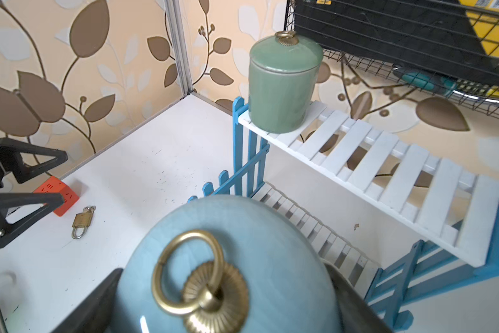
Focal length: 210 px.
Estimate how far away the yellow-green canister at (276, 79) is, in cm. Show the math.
Actual span ≈ 7.4 cm
Edge pixels: (249, 72), (313, 90)
Apparent span = sqrt((313 - 249)^2 + (90 - 72)^2) = 66 px
Depth = focal length * actual span / apparent span = 210 * 7.4 / 66 = 23.5 cm
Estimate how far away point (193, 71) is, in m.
0.766
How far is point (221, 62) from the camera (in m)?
0.640
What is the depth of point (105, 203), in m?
0.560
